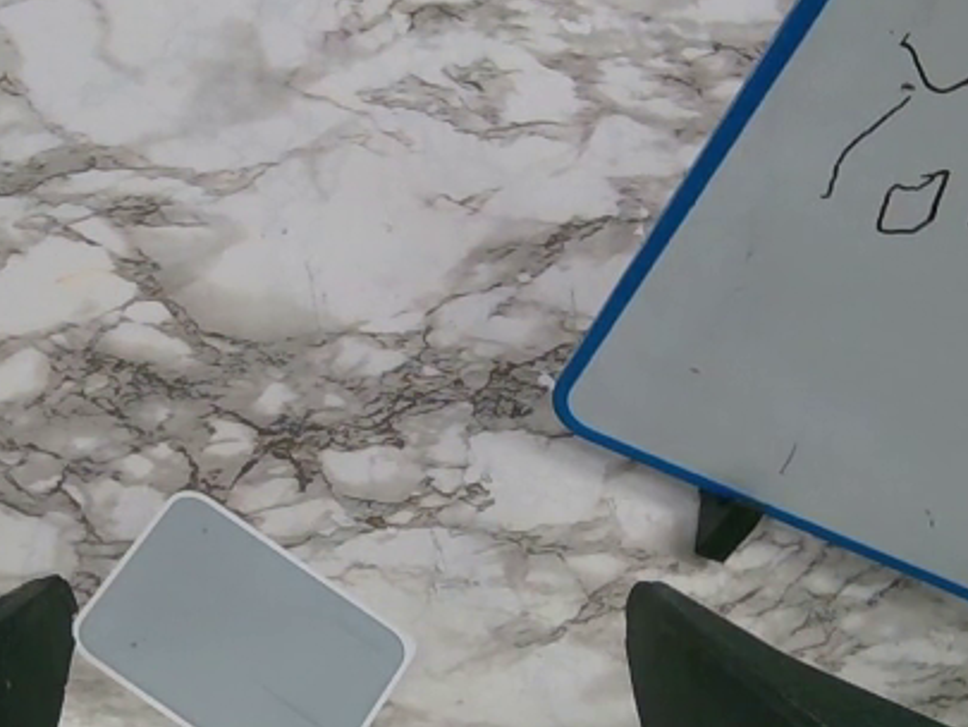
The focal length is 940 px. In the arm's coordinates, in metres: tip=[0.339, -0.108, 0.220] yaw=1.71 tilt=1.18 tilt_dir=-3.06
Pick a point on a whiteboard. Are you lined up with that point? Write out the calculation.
Whiteboard: pixel (873, 331)
Going straight down, the gripper lands at: (300, 697)
Offset right in the picture ≈ 0.167 m
Offset up in the picture ≈ 0.104 m
Picture right, in the arm's axes = (cos(yaw), sin(yaw)) = (cos(1.71), sin(1.71)) = (-0.139, 0.990)
Picture up, in the arm's axes = (-sin(yaw), cos(yaw)) = (-0.990, -0.139)
Move = offset right × picture right + offset up × picture up = 0.167 × (-0.139, 0.990) + 0.104 × (-0.990, -0.139) = (-0.126, 0.151) m
Goal = tip + move = (0.339, -0.108) + (-0.126, 0.151) = (0.213, 0.043) m
Length of the move = √((-0.126)² + 0.151²) = 0.197 m
Lined up (within 0.02 m)? 0.197 ≥ 0.02, so no
